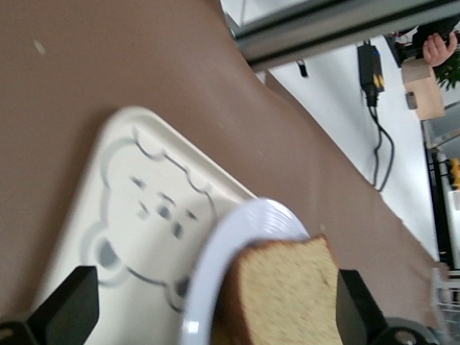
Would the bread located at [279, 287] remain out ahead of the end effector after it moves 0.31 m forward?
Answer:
No
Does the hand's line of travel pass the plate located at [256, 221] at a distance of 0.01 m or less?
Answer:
No
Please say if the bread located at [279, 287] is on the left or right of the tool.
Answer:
Right
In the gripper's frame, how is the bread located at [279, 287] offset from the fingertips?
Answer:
Right by 0.036 m, then down by 0.058 m, then forward by 0.126 m
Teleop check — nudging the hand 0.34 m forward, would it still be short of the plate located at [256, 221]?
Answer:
No
